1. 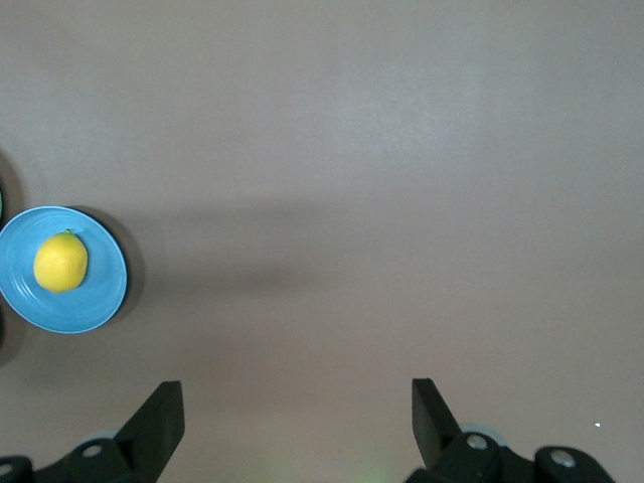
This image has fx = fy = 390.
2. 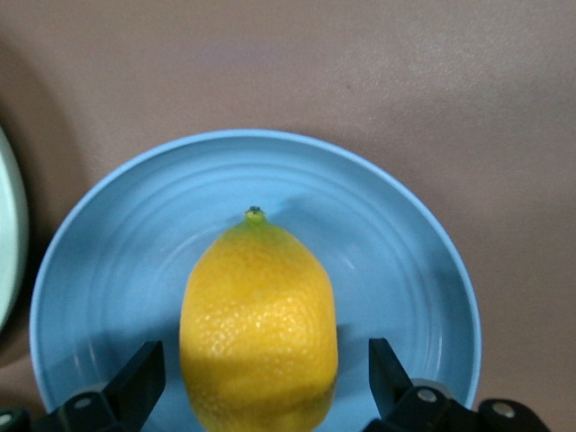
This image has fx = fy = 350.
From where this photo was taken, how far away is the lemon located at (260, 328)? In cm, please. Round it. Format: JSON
{"answer_cm": 11}
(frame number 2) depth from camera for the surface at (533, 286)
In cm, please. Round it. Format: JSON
{"answer_cm": 17}
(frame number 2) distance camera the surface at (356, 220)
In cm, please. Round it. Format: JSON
{"answer_cm": 15}
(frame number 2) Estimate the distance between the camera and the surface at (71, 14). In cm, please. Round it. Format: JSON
{"answer_cm": 15}
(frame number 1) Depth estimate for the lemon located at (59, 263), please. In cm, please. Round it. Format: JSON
{"answer_cm": 54}
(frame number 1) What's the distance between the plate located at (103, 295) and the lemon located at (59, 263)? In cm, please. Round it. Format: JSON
{"answer_cm": 8}
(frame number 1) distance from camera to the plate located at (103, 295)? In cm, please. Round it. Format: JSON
{"answer_cm": 59}
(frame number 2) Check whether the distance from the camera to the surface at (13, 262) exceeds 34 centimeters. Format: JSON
{"answer": false}
